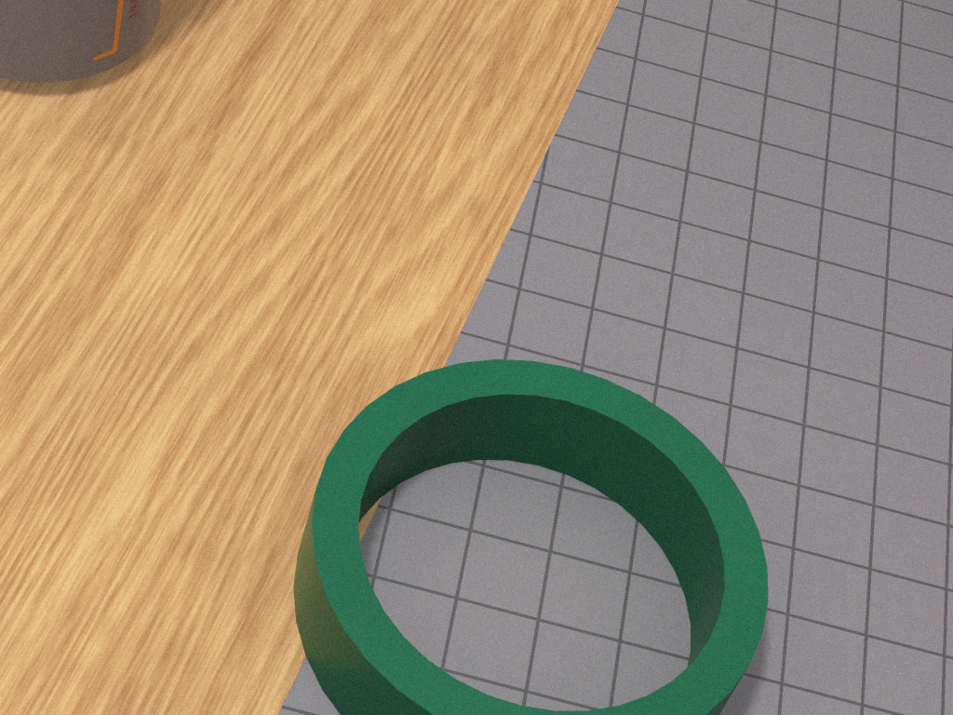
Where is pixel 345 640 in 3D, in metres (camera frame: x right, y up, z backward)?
(-0.025, -0.054, -0.430)

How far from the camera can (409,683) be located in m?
0.42

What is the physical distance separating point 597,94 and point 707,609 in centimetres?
16.2

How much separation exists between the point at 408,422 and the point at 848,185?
16.5 centimetres

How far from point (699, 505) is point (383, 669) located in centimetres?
8.3

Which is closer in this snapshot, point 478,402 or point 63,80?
point 478,402

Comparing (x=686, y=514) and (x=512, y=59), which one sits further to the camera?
(x=512, y=59)

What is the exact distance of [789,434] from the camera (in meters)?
0.52

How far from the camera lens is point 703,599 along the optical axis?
47.0 centimetres

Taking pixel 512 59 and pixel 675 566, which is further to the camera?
pixel 512 59

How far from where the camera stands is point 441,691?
0.42 meters

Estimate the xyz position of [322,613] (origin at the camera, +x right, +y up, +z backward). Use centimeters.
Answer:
(-3.0, -5.0, -43.7)

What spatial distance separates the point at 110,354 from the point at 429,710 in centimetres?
11.8

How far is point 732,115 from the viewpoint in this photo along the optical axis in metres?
0.58

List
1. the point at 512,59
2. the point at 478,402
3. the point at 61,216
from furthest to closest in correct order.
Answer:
the point at 512,59 > the point at 61,216 > the point at 478,402

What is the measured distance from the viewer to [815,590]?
0.49m

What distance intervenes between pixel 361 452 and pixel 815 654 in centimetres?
10.8

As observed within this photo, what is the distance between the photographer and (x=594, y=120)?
1.859 ft

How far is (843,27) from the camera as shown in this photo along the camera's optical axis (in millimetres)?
611

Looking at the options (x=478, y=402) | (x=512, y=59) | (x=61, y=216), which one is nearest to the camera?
(x=478, y=402)

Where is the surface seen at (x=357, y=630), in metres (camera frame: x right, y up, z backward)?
(-0.023, -0.052, -0.429)

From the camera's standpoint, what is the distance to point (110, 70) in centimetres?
54.0
